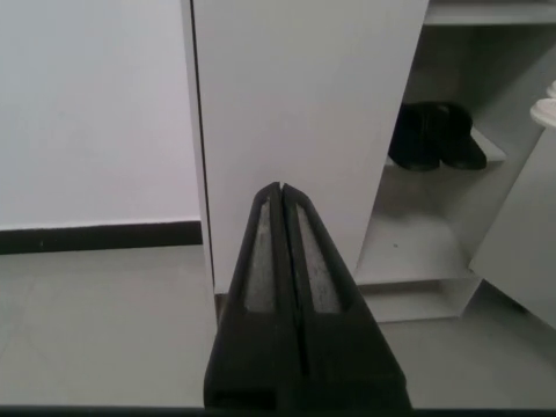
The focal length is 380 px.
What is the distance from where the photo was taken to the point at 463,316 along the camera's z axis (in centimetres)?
78.7

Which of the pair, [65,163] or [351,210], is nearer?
[351,210]

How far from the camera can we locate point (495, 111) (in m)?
0.636

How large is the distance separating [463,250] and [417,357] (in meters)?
0.215

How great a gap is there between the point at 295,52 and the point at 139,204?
521mm

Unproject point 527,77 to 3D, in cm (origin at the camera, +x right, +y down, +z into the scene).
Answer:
(35.6, -18.8, 56.9)

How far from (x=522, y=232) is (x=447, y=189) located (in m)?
0.196

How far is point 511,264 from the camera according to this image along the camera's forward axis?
625mm

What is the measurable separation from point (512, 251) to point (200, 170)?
0.501 metres

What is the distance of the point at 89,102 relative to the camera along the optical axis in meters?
0.642

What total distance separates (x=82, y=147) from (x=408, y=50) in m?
0.576

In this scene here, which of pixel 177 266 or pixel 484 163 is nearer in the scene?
pixel 484 163

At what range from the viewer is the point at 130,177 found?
74.3 cm

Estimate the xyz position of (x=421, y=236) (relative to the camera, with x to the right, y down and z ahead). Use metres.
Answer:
(0.275, 0.055, 0.754)

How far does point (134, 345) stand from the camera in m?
0.679

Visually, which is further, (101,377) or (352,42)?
(101,377)

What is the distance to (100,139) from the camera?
0.684 m

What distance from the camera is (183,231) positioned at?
83.1cm

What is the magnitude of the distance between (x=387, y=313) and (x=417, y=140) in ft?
1.129

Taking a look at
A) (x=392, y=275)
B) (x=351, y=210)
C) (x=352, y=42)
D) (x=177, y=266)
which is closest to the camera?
(x=352, y=42)

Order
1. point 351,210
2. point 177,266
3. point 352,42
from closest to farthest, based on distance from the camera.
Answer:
1. point 352,42
2. point 351,210
3. point 177,266

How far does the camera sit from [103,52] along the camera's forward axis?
59.7 centimetres

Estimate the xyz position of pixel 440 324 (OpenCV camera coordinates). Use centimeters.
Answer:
(32.0, 23.1, 77.0)
